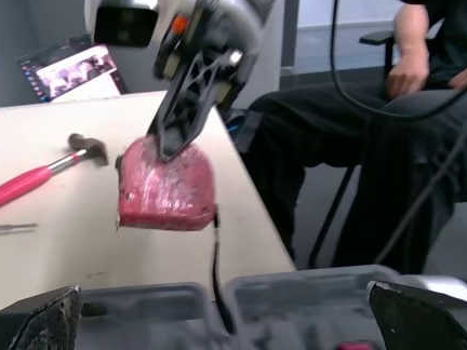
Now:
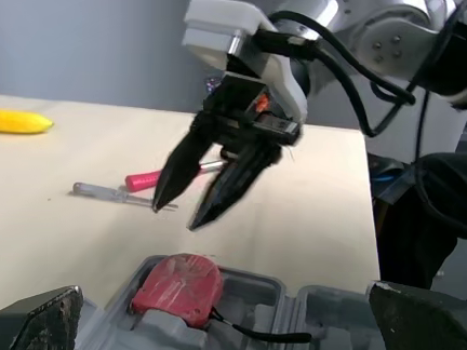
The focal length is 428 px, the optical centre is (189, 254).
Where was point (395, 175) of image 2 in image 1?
[239, 123]
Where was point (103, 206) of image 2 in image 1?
out of view
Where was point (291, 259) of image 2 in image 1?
[191, 251]
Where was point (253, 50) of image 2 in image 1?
moved
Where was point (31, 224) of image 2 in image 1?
out of view
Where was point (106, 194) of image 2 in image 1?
out of view
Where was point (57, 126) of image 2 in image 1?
out of view
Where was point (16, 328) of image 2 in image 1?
on the gripper
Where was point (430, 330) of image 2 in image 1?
on the gripper
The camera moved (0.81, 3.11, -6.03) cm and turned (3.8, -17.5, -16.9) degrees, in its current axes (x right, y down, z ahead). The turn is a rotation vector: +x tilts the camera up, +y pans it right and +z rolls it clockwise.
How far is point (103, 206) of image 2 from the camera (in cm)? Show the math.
Match in image 1: out of view, so can't triangulate
Depth by eye: about 47.4 cm
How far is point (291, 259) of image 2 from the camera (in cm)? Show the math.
Match in image 1: (191, 251)
Lens distortion: small
Corrected for the turn = (191, 251) rotated by (-3.8, 17.5, 16.9) degrees = (321, 300)
Parallax in y = 300 - 259 = 41 px
Pixels from centre = 300 - 254 = 46 px
Depth = (focal length * move down - pixels from centre * move ahead) / parallax = (428 * 3.11 - 46 * (-6.03)) / 41 = (1331.08 - (-277.38)) / 41 = 1608.46 / 41 = 39.2 cm
